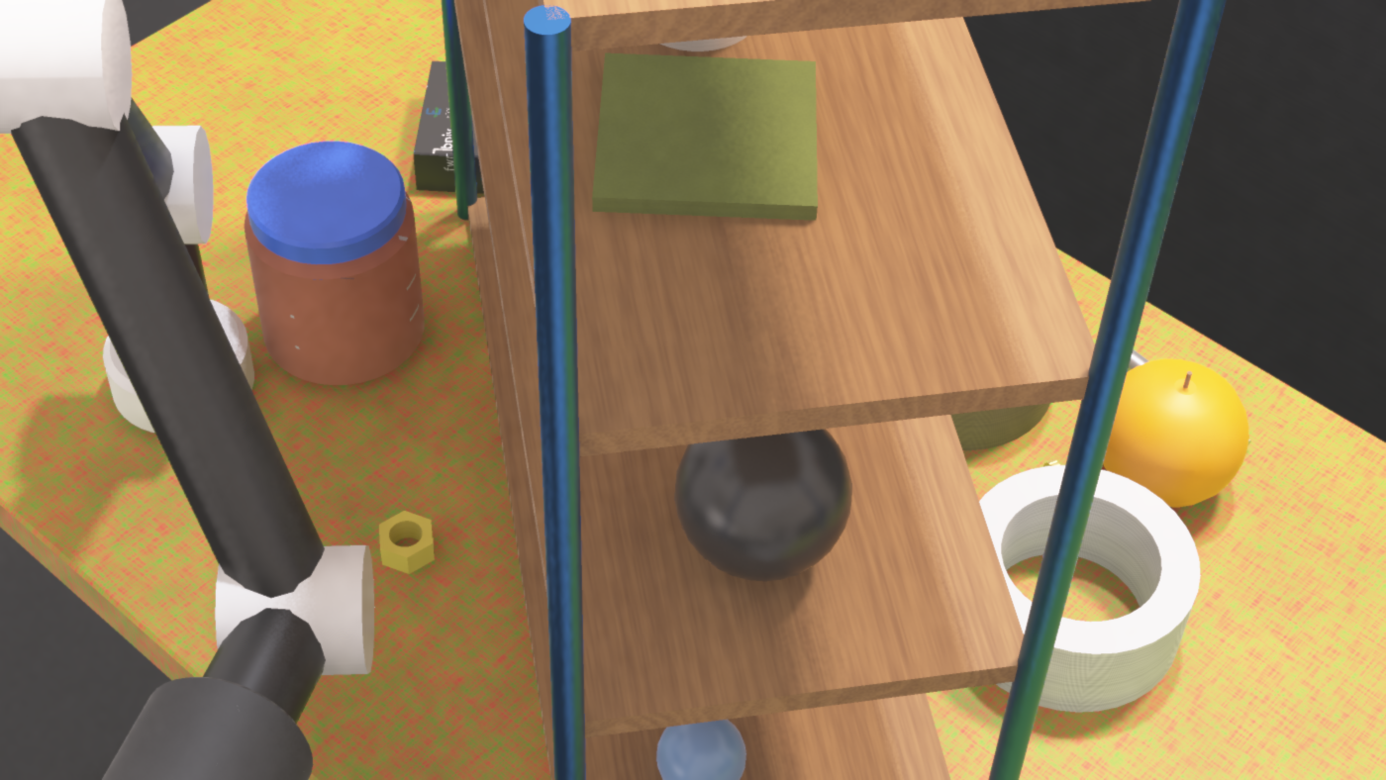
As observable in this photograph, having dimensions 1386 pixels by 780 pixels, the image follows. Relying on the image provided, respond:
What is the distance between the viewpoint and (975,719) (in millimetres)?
1003

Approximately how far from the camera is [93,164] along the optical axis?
827mm

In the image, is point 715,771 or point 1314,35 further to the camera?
point 1314,35

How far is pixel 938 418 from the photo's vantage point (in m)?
0.90

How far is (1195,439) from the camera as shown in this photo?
1042 mm

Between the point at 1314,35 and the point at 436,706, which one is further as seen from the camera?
the point at 1314,35

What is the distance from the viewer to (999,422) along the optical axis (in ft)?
3.61

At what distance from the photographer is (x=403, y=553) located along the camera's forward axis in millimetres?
1041

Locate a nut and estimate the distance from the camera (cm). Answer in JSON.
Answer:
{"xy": [405, 530], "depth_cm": 106.0}

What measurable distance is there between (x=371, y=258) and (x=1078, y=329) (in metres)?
0.47

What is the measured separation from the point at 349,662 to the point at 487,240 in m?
0.35

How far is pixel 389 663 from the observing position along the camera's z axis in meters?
1.01

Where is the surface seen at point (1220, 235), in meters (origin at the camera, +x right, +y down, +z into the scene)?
(0.400, -0.118, 1.621)

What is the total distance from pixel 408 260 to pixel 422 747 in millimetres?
257

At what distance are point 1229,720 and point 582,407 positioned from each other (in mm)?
463

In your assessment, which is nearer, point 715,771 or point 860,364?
point 860,364

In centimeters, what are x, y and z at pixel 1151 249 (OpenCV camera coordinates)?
(13.8, -4.2, 64.1)

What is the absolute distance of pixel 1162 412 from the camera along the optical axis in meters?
1.05
